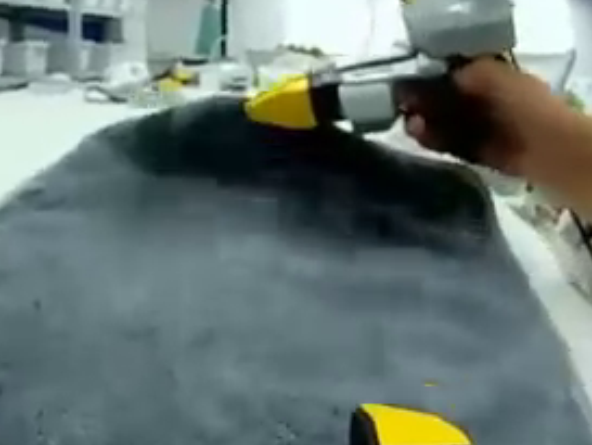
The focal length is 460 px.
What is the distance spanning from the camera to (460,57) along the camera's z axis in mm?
256

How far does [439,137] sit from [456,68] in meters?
0.047

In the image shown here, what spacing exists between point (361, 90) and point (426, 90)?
40 millimetres

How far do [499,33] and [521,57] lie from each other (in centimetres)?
102.1

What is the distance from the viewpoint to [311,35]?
5.770 metres

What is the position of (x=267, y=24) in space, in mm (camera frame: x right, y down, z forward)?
(-260, -2586, 5717)

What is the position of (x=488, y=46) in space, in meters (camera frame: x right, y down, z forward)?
(0.123, -0.100, 0.247)

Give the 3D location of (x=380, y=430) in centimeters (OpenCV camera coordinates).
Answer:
(2.3, 4.9, 10.2)

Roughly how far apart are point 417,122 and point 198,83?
1.151 m

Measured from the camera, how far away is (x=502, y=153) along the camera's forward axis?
280 millimetres

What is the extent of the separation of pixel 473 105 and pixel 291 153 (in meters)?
0.125

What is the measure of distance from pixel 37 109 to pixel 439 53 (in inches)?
31.60

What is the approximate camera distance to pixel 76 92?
43.96 inches

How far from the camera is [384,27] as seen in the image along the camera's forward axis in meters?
5.754

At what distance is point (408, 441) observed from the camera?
0.096m

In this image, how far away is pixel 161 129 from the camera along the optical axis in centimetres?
29.2

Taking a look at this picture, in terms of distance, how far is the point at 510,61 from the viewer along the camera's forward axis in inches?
10.40

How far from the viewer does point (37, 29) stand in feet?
10.881
